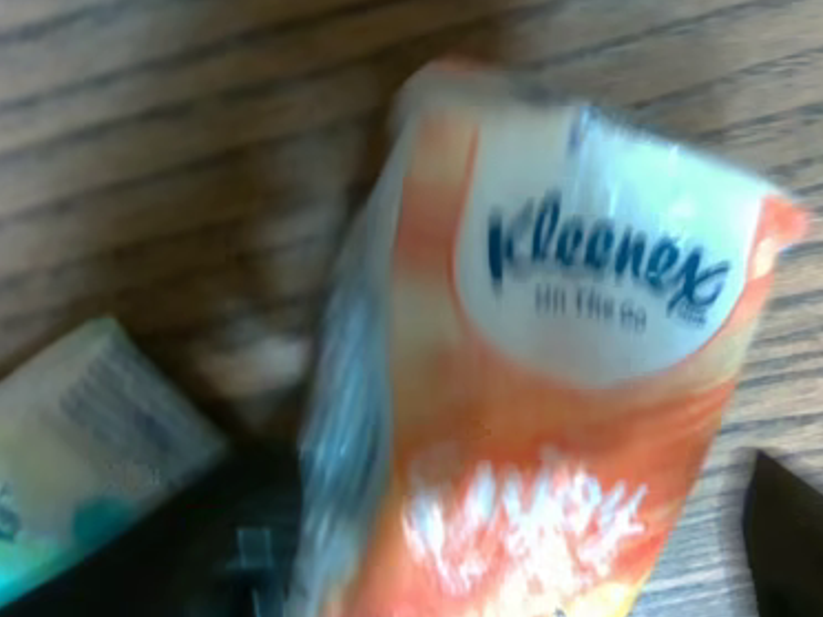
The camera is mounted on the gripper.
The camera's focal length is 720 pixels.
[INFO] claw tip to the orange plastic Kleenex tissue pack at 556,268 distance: 1.4 inches
